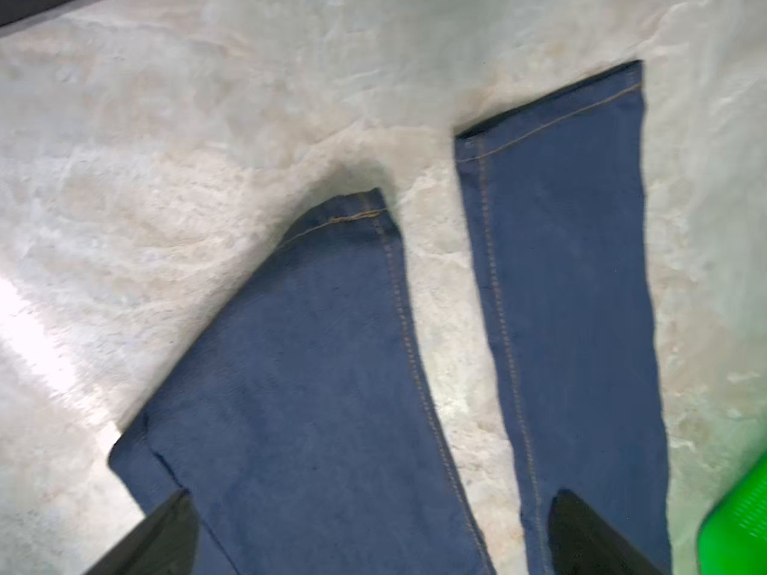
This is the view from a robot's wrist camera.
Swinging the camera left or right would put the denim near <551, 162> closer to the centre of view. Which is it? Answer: Right
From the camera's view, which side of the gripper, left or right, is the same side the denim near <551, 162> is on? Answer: Right
